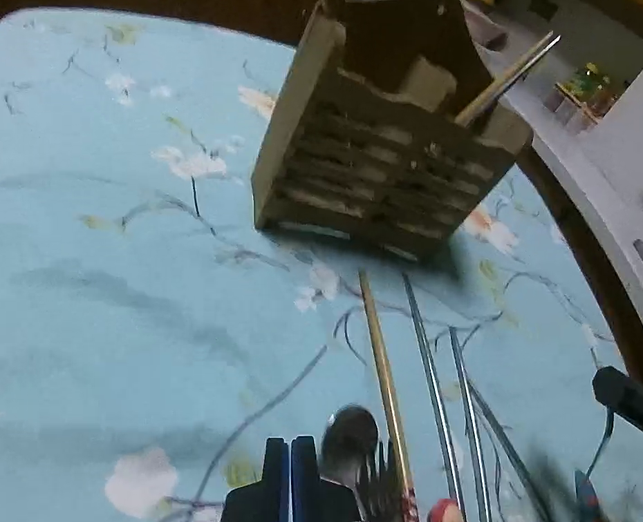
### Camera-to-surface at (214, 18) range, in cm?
114.9cm

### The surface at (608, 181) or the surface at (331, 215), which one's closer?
the surface at (331, 215)

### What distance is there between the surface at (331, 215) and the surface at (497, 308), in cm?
16.5cm

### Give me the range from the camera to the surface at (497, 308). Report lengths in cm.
33.5cm

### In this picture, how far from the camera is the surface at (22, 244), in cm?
19.2cm

